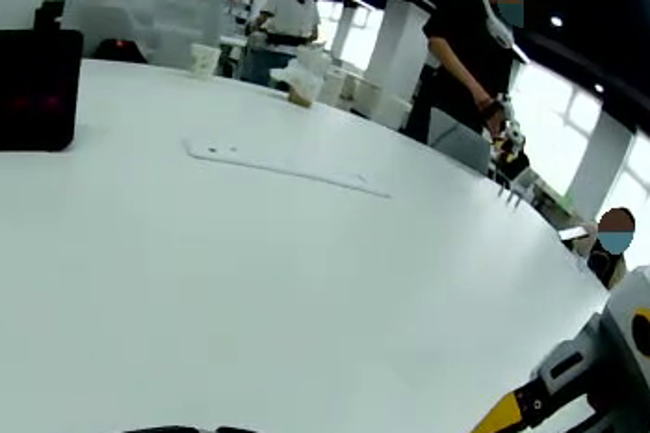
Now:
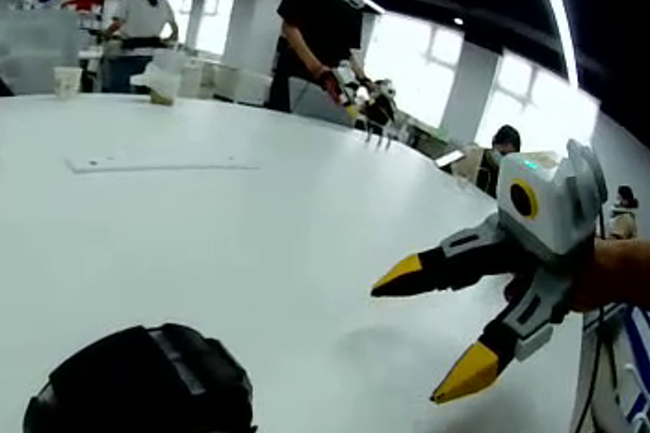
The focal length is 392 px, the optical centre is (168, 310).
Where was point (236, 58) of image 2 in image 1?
[379, 76]
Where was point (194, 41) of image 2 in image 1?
[339, 51]
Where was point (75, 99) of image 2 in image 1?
[208, 80]
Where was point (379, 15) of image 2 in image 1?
[523, 64]
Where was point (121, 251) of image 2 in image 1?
[216, 257]
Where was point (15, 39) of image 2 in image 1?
[159, 12]
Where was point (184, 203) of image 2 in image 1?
[300, 217]
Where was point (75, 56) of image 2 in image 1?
[216, 39]
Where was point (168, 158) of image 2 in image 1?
[292, 164]
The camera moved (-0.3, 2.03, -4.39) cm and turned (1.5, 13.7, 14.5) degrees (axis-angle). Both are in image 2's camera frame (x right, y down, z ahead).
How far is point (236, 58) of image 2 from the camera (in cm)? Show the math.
Match in image 1: (379, 76)
Lens distortion: too large to triangulate
Depth ≈ 530.4 cm
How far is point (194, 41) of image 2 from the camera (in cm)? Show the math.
Match in image 1: (339, 51)
Lens distortion: too large to triangulate
Depth ≈ 564.5 cm
